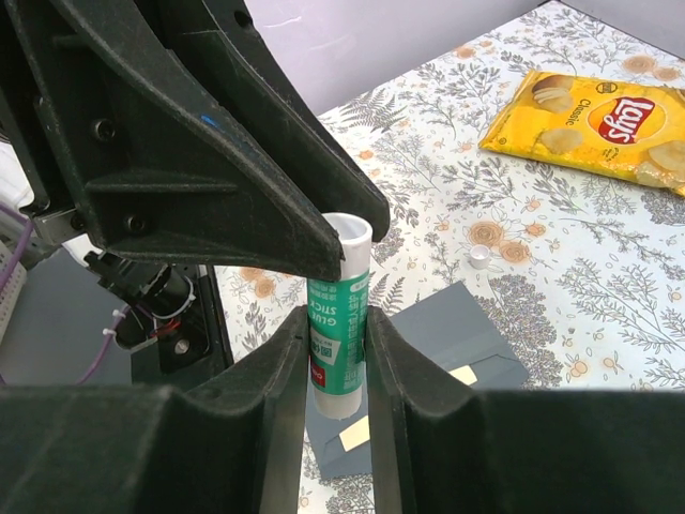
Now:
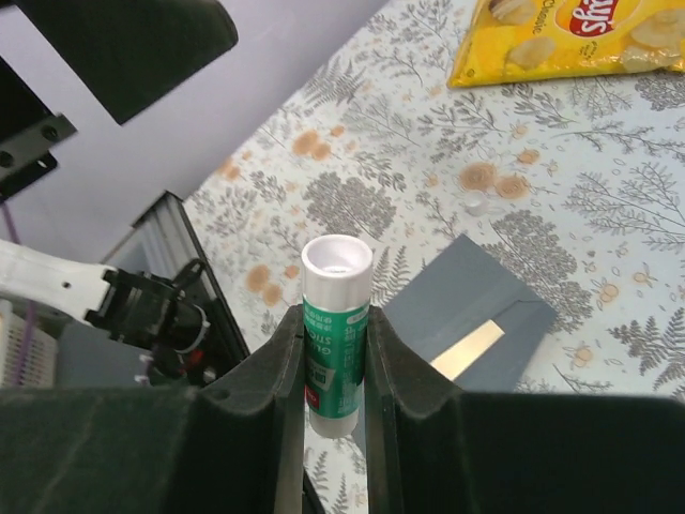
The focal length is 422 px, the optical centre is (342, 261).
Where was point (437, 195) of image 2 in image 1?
[445, 240]
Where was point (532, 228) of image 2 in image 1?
[524, 293]
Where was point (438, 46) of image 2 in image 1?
[478, 108]
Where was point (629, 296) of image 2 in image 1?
[596, 376]
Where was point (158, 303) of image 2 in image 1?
[158, 266]
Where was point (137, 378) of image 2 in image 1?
[105, 331]
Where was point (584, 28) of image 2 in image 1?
[611, 134]
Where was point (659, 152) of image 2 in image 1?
[649, 259]
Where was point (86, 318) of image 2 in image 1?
[86, 259]
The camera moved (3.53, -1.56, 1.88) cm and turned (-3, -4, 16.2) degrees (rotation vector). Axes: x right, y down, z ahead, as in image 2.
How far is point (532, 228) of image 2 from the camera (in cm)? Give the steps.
Same point in image 1: (524, 293)
Lens distortion: small
Corrected for the turn = (524, 293) rotated by (3, 4, -16.2) degrees = (558, 214)
Disparity in x = 558 - 532 = 26 px
Pixels from centre = 558 - 342 = 216 px
Depth = (focal length · move right - pixels from centre · move ahead) / disparity = (422 · 3.53 - 216 · 1.88) / 26 = (1489.66 - 406.08) / 26 = 1083.58 / 26 = 41.7 cm
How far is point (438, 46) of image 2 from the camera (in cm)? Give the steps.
Same point in image 1: (478, 108)
Lens distortion: small
Corrected for the turn = (478, 108) rotated by (3, 4, -16.2) degrees = (460, 41)
Disparity in x = 460 - 438 = 22 px
Pixels from centre = 460 - 342 = 118 px
Depth = (focal length · move right - pixels from centre · move ahead) / disparity = (422 · 3.53 - 118 · 1.88) / 22 = (1489.66 - 221.84) / 22 = 1267.82 / 22 = 57.6 cm
